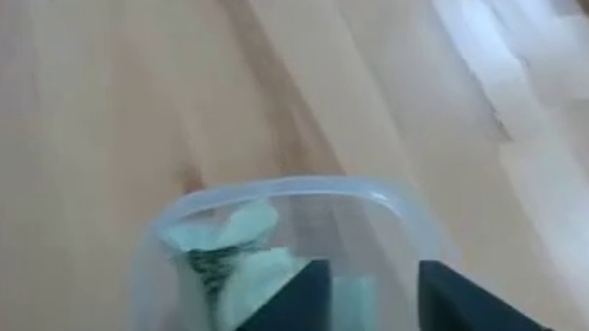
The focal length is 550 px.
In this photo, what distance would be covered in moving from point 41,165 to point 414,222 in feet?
0.444

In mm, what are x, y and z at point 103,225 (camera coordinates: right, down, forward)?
(-62, 20, 183)

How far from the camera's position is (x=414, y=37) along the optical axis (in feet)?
0.872

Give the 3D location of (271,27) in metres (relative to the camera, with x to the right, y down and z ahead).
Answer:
(-0.009, -0.060, 0.245)

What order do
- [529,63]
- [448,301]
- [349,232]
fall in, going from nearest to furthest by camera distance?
[448,301] < [349,232] < [529,63]

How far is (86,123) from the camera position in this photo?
200 mm

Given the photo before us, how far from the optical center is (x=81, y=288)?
0.562 feet

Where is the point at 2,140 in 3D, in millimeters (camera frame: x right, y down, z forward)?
(-96, -8, 189)

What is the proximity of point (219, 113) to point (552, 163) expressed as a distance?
0.506ft

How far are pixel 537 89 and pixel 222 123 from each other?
0.162 metres

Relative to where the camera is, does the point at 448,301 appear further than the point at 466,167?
No

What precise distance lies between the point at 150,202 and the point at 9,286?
0.049m

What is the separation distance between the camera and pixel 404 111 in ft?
0.791

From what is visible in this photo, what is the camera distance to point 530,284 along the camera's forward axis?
21.3cm

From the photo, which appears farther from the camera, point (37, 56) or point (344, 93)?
point (344, 93)

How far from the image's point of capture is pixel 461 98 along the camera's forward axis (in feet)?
0.835

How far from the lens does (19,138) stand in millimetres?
190

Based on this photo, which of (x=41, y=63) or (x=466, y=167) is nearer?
(x=41, y=63)

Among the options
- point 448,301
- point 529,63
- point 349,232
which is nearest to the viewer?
point 448,301

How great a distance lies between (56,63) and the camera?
208mm

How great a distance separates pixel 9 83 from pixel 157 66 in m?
0.051

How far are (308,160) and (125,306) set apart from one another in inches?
3.38

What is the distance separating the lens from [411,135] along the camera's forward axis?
0.236 meters
